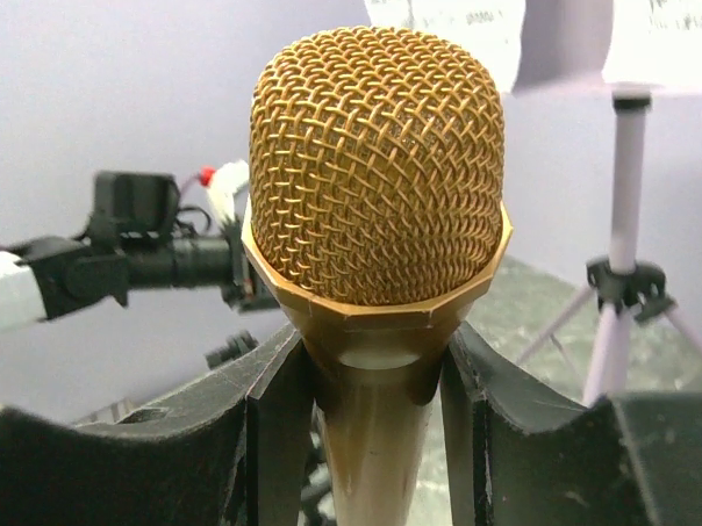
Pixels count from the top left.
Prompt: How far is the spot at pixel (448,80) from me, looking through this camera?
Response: The depth is 73 mm.

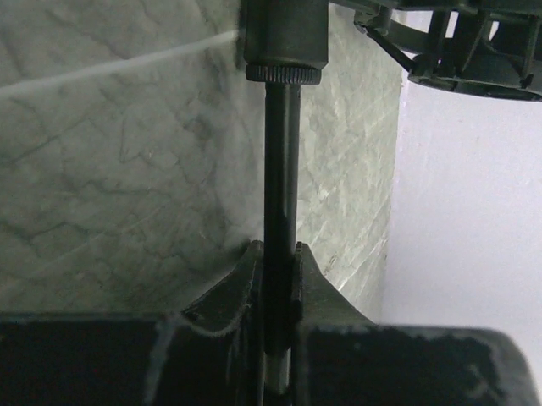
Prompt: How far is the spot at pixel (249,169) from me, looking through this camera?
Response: The depth is 129 mm.

